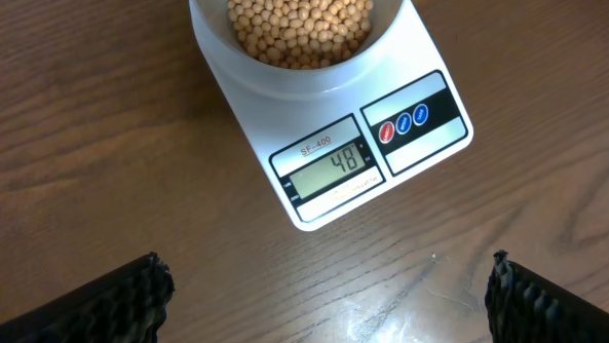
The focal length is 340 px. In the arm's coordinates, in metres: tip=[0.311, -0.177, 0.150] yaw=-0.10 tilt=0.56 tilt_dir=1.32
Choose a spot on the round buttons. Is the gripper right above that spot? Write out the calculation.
Round buttons: at (403, 122)
Where the gripper would land: (310, 227)
Gap right in the picture ~ 0.066 m
Gap up in the picture ~ 0.076 m
Picture right, in the arm's axes = (cos(yaw), sin(yaw)) = (cos(-0.10), sin(-0.10)) = (0.995, -0.100)
Picture up, in the arm's axes = (-sin(yaw), cos(yaw)) = (0.100, 0.995)
Move = gap right * picture right + gap up * picture up = 0.066 * (0.995, -0.100) + 0.076 * (0.100, 0.995) = (0.073, 0.069) m
New position = tip + move = (0.311, -0.177) + (0.073, 0.069) = (0.384, -0.108) m
Length of the move = sqrt(0.073**2 + 0.069**2) = 0.100 m
Lined up (within 0.02 m)? 0.100 >= 0.02, so no
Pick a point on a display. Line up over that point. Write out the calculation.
Display: at (344, 161)
Where the gripper would land: (310, 227)
Gap right in the picture ~ 0.023 m
Gap up in the picture ~ 0.047 m
Picture right, in the arm's axes = (cos(yaw), sin(yaw)) = (cos(-0.10), sin(-0.10)) = (0.995, -0.100)
Picture up, in the arm's axes = (-sin(yaw), cos(yaw)) = (0.100, 0.995)
Move = gap right * picture right + gap up * picture up = 0.023 * (0.995, -0.100) + 0.047 * (0.100, 0.995) = (0.028, 0.044) m
New position = tip + move = (0.311, -0.177) + (0.028, 0.044) = (0.339, -0.133) m
Length of the move = sqrt(0.028**2 + 0.044**2) = 0.052 m
Lined up already (within 0.02 m)? 0.052 >= 0.02, so no
